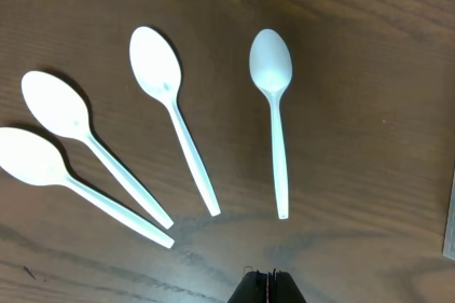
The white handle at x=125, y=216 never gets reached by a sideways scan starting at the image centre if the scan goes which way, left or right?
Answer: Right
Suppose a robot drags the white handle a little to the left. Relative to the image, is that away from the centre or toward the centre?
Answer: Away from the centre
